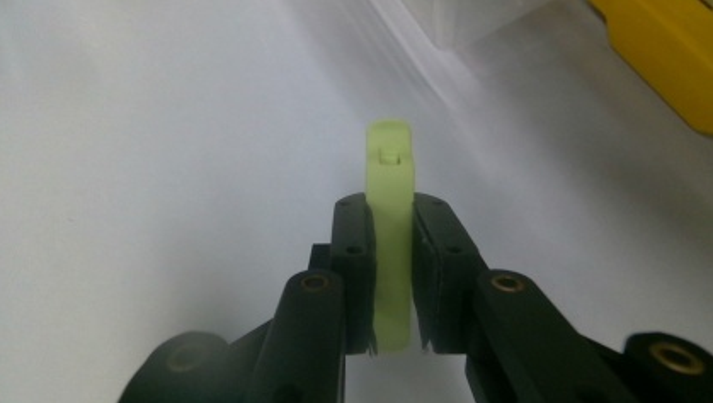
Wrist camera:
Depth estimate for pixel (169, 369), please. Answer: 2.1 in
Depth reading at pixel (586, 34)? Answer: 6.3 in
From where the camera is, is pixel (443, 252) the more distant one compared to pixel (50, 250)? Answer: No
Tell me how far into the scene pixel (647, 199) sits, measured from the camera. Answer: 5.4 in
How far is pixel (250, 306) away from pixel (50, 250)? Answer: 4.0 in
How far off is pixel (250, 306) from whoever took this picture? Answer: 5.8 in
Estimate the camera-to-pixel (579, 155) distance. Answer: 5.7 in
